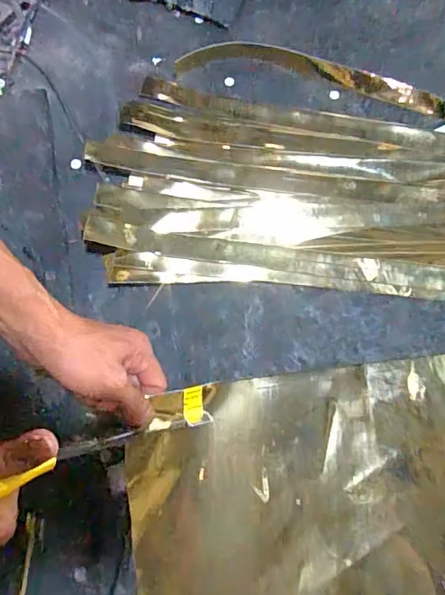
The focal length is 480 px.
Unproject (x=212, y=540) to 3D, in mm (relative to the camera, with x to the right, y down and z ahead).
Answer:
(-9, 207, 472)

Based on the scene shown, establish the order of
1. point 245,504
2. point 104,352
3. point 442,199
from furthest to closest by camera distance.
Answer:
1. point 442,199
2. point 245,504
3. point 104,352

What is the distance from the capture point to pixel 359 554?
471mm

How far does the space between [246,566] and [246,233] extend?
0.993 ft

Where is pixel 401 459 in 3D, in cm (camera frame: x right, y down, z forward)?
(16.9, 14.7, 49.1)

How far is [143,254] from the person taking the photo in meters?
0.498

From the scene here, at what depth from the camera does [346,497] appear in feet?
1.579

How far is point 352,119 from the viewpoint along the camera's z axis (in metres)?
0.545

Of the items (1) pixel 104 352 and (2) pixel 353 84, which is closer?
(1) pixel 104 352

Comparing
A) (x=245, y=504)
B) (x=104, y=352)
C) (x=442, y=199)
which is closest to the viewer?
(x=104, y=352)

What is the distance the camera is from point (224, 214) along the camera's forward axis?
1.706 feet

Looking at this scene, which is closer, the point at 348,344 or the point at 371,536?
the point at 371,536

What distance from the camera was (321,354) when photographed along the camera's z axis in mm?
524

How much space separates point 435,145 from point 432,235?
104mm

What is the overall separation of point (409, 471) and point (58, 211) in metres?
0.445

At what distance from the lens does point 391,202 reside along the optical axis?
1.712 feet

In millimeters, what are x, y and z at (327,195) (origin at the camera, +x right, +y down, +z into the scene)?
(117, -116, 526)

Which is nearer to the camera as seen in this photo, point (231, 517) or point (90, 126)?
point (231, 517)

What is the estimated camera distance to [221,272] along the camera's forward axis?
0.518 metres

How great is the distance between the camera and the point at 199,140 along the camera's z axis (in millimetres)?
529

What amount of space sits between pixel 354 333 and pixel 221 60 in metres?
0.352

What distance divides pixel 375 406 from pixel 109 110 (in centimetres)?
43.6
